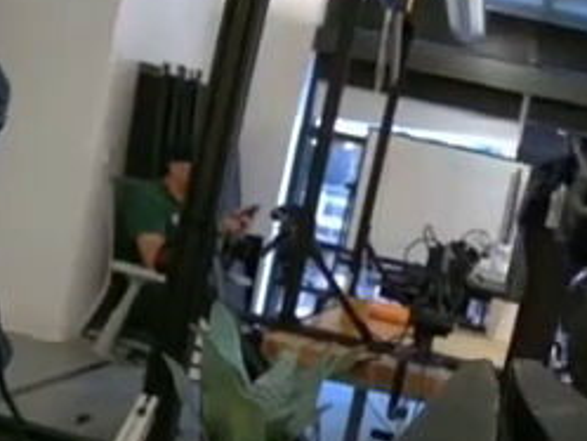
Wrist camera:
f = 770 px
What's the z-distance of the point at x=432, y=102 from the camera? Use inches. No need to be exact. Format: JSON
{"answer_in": 182}

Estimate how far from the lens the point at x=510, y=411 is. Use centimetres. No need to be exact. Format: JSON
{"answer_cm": 9}

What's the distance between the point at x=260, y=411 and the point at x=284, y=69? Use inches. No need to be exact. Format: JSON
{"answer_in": 139}

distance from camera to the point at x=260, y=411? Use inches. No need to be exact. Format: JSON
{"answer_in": 26}

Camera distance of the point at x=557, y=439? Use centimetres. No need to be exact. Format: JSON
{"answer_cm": 7}

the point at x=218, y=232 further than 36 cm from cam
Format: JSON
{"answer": true}

